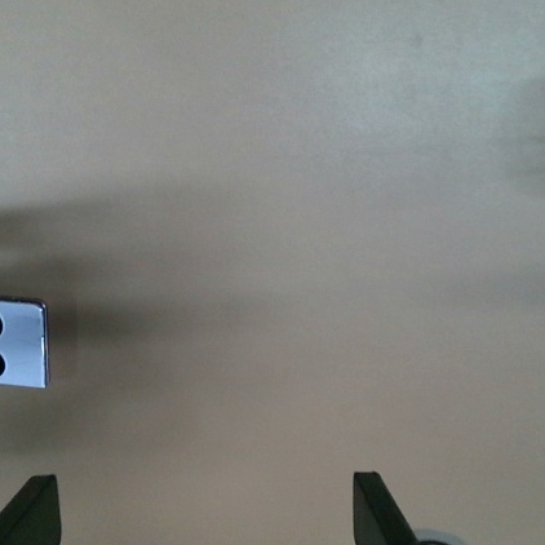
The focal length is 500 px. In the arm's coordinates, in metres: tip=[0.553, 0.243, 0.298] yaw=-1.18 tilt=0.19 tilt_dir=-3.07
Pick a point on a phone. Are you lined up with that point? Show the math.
Phone: at (5, 327)
Where the gripper would land: (243, 270)
Offset right in the image ≈ -0.217 m
Offset up in the image ≈ -0.049 m
Image right, in the arm's axes = (cos(yaw), sin(yaw)) = (cos(-1.18), sin(-1.18)) = (0.381, -0.925)
Image up, in the arm's axes = (-sin(yaw), cos(yaw)) = (0.925, 0.381)
Move = offset right × image right + offset up × image up = -0.217 × (0.381, -0.925) + (-0.049) × (0.925, 0.381) = (-0.128, 0.182) m
Target = tip + move = (0.553, 0.243) + (-0.128, 0.182) = (0.425, 0.425) m
Length of the move = √((-0.128)² + 0.182²) = 0.223 m
Lined up (within 0.02 m)? 0.223 ≥ 0.02, so no
